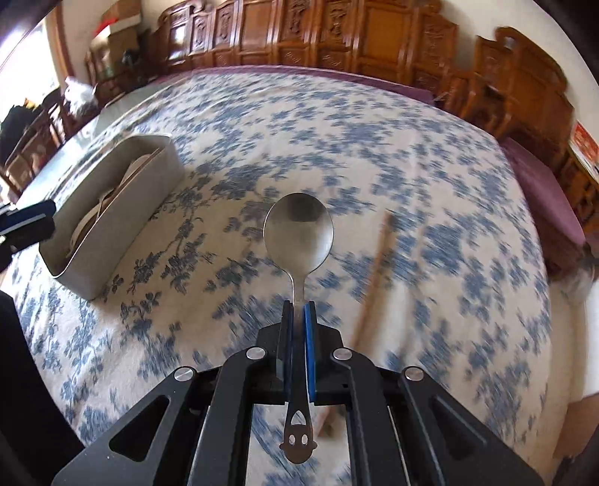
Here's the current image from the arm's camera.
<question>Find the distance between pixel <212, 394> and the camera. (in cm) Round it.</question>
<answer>About 7 cm.</answer>
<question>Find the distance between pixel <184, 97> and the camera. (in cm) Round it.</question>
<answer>About 44 cm.</answer>
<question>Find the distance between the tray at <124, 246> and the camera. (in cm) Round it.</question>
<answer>About 19 cm.</answer>
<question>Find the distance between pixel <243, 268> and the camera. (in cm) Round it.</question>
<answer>About 19 cm.</answer>
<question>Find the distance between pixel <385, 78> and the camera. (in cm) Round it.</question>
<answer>About 83 cm.</answer>
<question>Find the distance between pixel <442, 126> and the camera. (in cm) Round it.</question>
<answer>About 35 cm.</answer>
